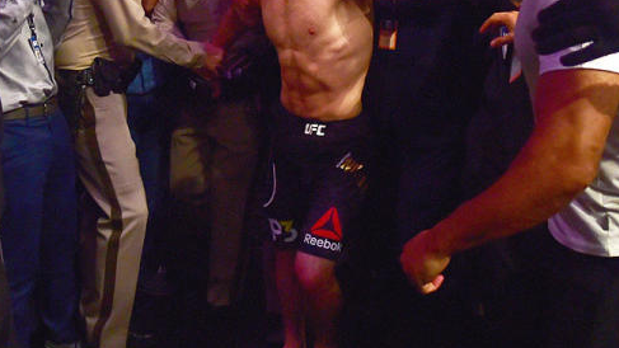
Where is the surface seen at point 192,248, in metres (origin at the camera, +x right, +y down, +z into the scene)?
(-0.57, 0.36, 4.04)

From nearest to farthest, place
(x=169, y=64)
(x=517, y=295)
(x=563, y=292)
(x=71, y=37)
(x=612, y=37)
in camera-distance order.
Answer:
(x=612, y=37), (x=563, y=292), (x=517, y=295), (x=71, y=37), (x=169, y=64)

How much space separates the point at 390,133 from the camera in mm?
3449

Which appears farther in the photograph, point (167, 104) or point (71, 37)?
point (167, 104)

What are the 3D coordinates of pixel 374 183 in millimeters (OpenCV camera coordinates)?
(287, 41, 3671)

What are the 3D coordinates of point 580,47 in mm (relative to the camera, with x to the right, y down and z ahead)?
(448, -210, 1366)

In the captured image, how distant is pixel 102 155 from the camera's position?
3054 millimetres

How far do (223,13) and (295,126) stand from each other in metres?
0.77

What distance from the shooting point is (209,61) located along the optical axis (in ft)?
11.0

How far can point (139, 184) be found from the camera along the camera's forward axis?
3142mm

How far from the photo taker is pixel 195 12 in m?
3.61

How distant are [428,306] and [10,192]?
1662 mm

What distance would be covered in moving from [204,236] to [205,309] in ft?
1.28

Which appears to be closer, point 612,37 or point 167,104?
point 612,37

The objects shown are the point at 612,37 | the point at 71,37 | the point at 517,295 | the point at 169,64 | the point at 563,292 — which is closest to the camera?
the point at 612,37

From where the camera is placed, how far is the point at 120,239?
3.09 metres

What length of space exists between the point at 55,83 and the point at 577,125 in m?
1.99

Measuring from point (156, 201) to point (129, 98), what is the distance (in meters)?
0.61

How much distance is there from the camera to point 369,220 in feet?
12.4

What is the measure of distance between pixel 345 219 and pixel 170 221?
1.30 meters

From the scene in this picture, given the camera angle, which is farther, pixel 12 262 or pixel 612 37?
pixel 12 262

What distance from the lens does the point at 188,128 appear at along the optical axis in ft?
12.2

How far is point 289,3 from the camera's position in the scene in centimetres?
312
